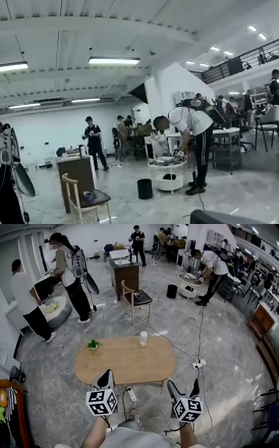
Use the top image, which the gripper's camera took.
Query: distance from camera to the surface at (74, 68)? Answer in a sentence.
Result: The estimated depth of the surface at (74, 68) from the camera is 3.81 m.
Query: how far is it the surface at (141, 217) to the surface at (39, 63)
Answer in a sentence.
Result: The surface at (39, 63) lies at a distance from the surface at (141, 217) of about 3.62 m.
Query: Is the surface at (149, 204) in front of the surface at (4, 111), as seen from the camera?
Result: Yep.
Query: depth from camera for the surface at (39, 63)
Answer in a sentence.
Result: Seen from the camera, the surface at (39, 63) lies at a depth of 2.98 m.
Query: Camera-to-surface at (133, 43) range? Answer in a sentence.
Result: In camera coordinates, the surface at (133, 43) has a depth of 3.37 m.
